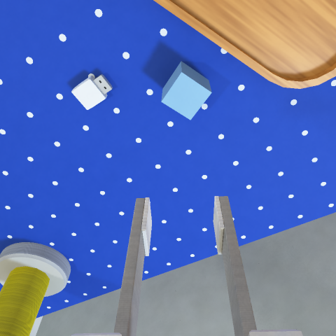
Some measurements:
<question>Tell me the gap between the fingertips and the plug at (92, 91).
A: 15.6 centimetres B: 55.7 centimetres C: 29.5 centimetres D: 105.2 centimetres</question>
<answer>A</answer>
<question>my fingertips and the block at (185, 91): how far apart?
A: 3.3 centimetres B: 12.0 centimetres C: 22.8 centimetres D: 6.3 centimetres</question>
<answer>B</answer>
